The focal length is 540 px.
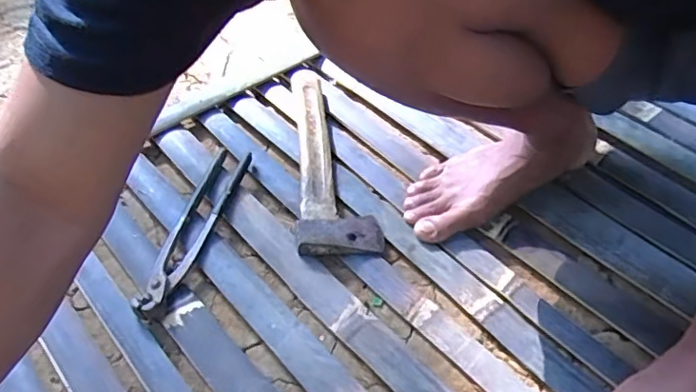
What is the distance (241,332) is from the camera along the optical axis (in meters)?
0.503

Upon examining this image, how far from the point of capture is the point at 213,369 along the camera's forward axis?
47.1 cm

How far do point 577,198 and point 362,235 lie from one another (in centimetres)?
24.1

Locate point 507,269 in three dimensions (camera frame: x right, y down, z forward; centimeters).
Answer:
(15.9, 7.4, 54.0)

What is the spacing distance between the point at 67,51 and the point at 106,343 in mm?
335

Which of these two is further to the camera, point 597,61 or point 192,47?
point 597,61

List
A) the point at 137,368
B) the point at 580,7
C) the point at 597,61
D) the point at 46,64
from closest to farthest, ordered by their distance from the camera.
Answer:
the point at 46,64, the point at 580,7, the point at 597,61, the point at 137,368

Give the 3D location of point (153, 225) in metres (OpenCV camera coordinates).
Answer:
(-0.213, 0.033, 0.592)

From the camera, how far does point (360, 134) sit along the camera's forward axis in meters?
0.688

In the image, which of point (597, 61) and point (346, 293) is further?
point (346, 293)

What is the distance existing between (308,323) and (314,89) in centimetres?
31.2

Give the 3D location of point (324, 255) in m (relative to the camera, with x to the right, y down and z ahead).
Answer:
(-0.024, 0.060, 0.549)

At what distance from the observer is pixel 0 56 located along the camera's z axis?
2.557 ft

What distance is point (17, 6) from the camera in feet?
2.885

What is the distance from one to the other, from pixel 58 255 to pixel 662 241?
1.827ft

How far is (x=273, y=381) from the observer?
0.471m

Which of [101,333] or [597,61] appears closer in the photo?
[597,61]

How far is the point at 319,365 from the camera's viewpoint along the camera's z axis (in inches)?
18.32

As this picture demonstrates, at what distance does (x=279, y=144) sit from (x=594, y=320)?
0.396m

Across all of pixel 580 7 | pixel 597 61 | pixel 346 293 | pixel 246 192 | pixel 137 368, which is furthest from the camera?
pixel 246 192

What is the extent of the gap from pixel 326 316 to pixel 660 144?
0.449 m

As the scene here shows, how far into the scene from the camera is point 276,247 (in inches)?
21.89

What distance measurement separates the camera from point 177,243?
21.57 inches
